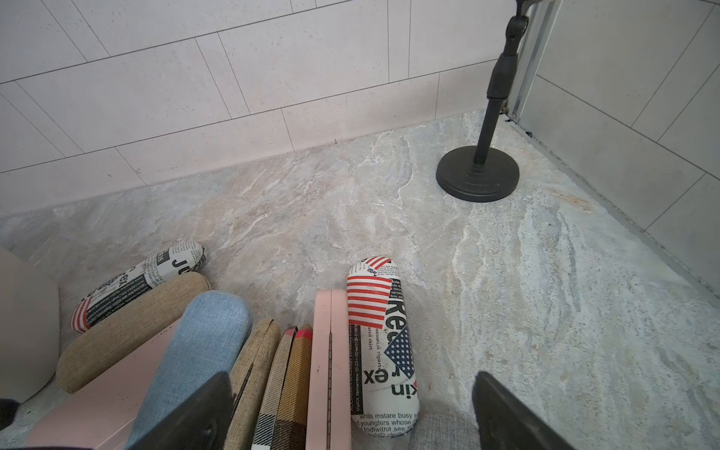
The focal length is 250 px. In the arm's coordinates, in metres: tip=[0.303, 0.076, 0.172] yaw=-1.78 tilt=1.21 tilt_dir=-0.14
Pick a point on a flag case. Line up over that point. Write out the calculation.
Flag case: at (374, 330)
Spot straight below the gripper: (380, 435)
Offset right in the picture ≈ 0.001 m
Offset up in the picture ≈ 0.074 m
Picture right, in the arm's axes = (cos(yaw), sin(yaw)) = (cos(-1.78), sin(-1.78)) = (-0.208, -0.978)
Picture up, in the arm's axes = (-sin(yaw), cos(yaw)) = (0.978, -0.208)
Move = offset right × picture right + offset up × picture up = 0.001 × (-0.208, -0.978) + 0.074 × (0.978, -0.208) = (0.072, -0.016) m
Goal = tip + move = (0.303, 0.076) + (0.072, -0.016) = (0.375, 0.060) m
Distance to move = √(0.072² + (-0.016)²) = 0.074 m
Already lined up (within 0.02 m)? 0.074 ≥ 0.02, so no
